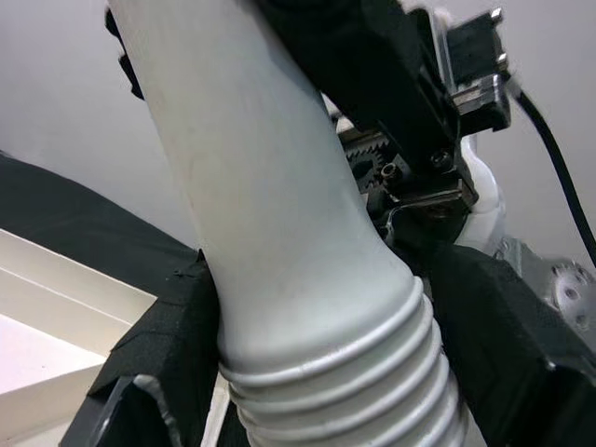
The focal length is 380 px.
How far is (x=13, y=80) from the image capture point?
21.98 inches

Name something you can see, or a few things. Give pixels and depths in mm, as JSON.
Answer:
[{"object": "leg", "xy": [298, 270], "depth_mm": 76}]

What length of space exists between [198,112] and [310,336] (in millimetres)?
47

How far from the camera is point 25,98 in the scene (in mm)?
562

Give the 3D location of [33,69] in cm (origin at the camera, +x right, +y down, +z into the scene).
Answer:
(-40.1, -22.2, 55.3)

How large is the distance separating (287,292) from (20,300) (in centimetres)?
28.3

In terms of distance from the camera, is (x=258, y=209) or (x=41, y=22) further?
(x=41, y=22)

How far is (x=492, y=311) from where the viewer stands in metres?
0.069

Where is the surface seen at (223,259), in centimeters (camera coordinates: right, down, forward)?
(-1.7, 0.8, 7.9)

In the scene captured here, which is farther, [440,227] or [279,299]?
[440,227]

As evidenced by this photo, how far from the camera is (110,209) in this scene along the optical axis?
52.0 cm

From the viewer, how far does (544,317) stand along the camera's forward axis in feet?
0.211

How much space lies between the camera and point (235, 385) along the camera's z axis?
7.7cm

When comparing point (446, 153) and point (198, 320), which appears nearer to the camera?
point (198, 320)

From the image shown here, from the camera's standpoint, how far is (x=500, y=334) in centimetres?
6.7

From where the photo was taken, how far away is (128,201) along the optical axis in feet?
1.919

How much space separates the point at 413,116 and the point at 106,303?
27.9 centimetres

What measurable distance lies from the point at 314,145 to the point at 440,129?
1.61 inches
